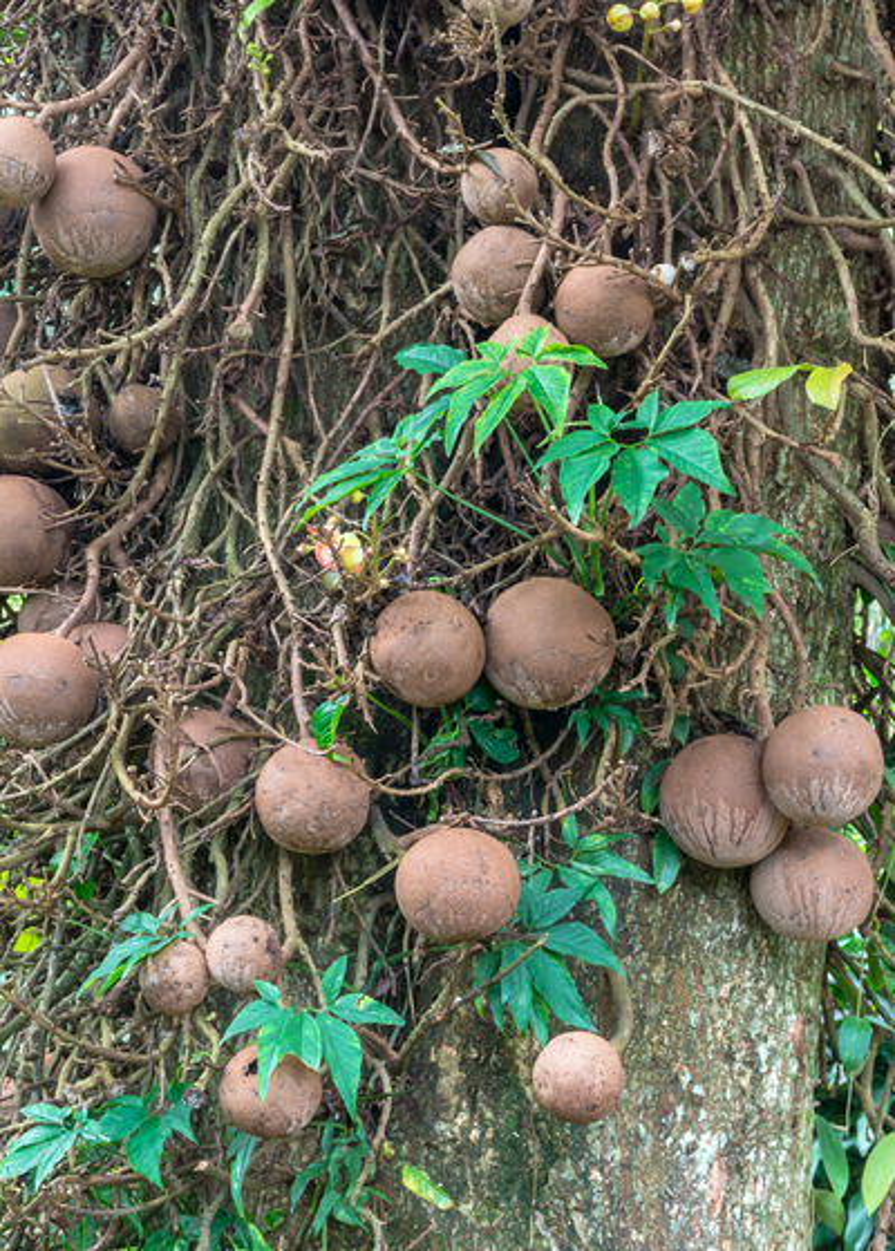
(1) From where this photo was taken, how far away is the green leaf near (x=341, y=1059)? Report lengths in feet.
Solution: 6.3
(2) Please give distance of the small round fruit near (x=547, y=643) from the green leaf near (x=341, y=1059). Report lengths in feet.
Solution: 2.0
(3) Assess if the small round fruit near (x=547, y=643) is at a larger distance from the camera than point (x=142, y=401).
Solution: no
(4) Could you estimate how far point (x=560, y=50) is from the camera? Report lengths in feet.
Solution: 7.8
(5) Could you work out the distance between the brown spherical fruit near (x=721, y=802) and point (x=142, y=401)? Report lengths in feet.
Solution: 3.6
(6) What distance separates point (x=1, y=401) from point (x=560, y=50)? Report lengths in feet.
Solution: 3.3
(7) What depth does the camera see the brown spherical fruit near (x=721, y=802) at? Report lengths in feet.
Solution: 7.0
